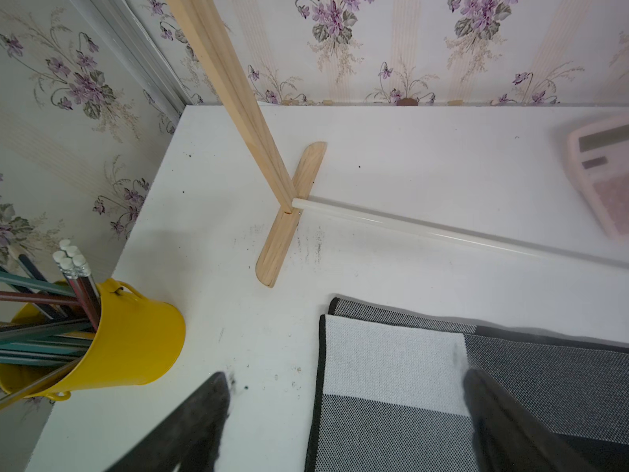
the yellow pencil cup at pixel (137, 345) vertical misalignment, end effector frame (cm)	13 down
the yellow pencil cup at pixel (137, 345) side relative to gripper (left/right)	left
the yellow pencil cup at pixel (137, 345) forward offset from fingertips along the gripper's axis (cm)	13
